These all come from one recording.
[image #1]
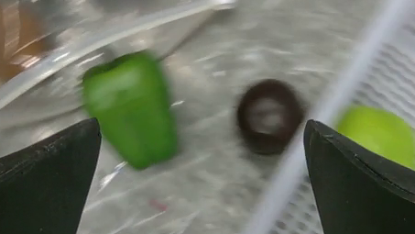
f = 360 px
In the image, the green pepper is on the left.
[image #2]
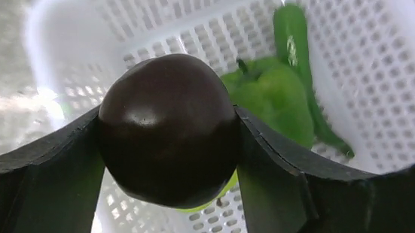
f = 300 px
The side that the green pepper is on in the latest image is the right.
